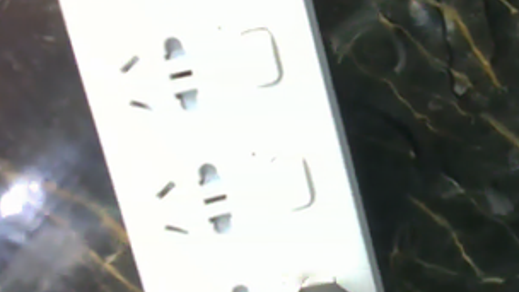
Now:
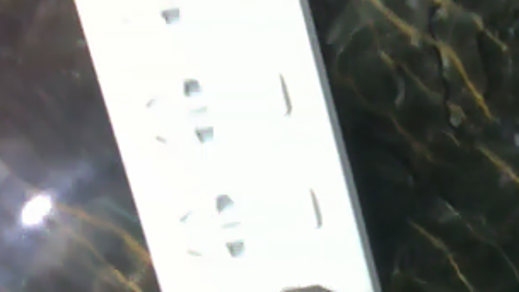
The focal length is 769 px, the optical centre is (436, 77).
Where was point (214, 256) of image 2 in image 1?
[196, 233]
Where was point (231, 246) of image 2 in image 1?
[215, 221]
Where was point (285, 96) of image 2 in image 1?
[277, 61]
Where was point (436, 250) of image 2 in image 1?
[440, 230]
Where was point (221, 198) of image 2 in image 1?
[204, 168]
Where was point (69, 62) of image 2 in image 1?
[43, 26]
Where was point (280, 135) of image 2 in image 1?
[271, 102]
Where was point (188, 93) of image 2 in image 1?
[169, 52]
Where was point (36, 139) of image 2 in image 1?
[8, 110]
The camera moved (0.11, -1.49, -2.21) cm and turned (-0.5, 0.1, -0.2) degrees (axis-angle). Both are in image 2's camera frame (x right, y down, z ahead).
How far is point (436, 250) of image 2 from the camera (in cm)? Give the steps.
Match in image 1: (440, 230)
Lens distortion: small
With the camera's turn undone = (440, 230) rotated by (0.5, -0.1, 0.2) degrees = (438, 223)
Shift in y = 223 − 250 = -27 px
Pixels from centre = 223 − 77 = 146 px
Depth = (focal length × move down − pixels from centre × move ahead) / shift = (769 × (-1.49) − 146 × (-2.21)) / (-27) = (-1145.81 − (-322.66)) / (-27) = -823.15 / (-27) = 30.5 cm
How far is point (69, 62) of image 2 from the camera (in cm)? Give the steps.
Match in image 1: (43, 26)
Lens distortion: small
With the camera's turn undone = (43, 26) rotated by (0.5, -0.1, 0.2) degrees = (41, 18)
Shift in y = 18 − 62 = -44 px
Pixels from centre = 18 − 77 = -59 px
Depth = (focal length × move down − pixels from centre × move ahead) / shift = (769 × (-1.49) − (-59) × (-2.21)) / (-44) = (-1145.81 − 130.39) / (-44) = -1276.2 / (-44) = 29.0 cm
